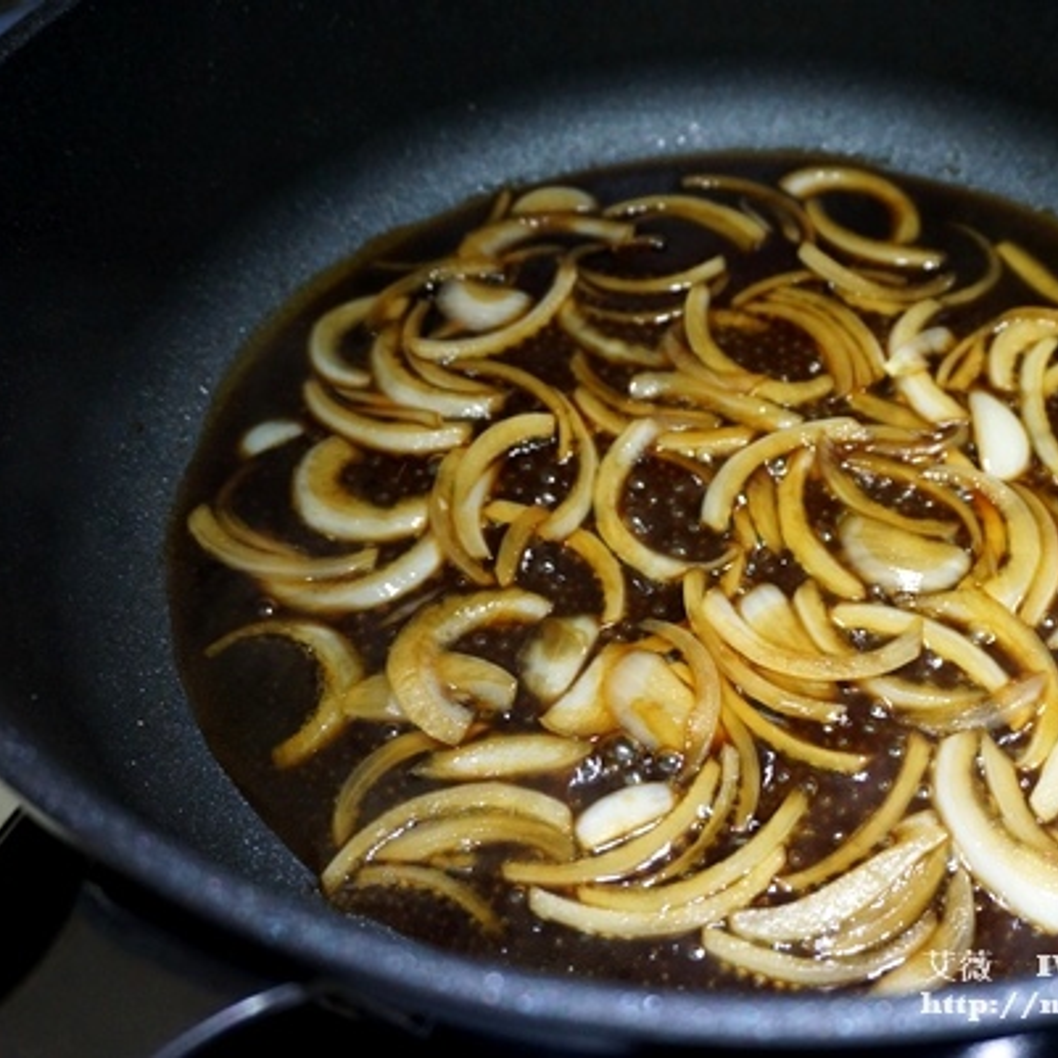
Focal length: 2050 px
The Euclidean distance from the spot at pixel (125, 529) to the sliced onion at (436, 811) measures 120 millimeters.
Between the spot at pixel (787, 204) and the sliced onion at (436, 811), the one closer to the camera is the sliced onion at (436, 811).
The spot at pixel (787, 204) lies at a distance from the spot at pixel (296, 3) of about 147 millimeters.
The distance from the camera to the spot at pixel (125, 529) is 510 millimeters.
